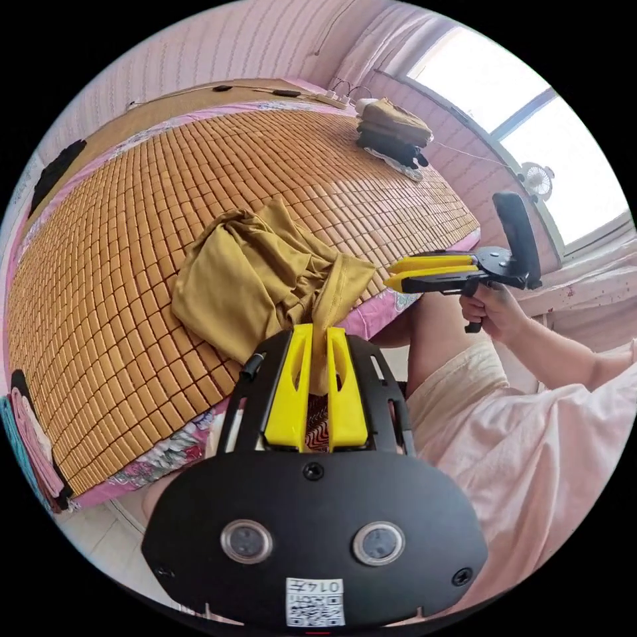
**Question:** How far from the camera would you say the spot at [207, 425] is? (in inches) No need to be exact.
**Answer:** about 7 inches

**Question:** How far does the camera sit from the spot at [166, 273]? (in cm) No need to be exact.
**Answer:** about 21 centimeters

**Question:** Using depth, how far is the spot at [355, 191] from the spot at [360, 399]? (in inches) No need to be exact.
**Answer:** about 18 inches

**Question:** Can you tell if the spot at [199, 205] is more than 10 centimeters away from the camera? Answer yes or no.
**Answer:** yes

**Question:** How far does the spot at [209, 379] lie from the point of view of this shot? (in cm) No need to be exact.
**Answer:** about 20 centimeters

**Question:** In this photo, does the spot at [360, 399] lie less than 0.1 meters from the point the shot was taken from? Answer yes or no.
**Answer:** yes

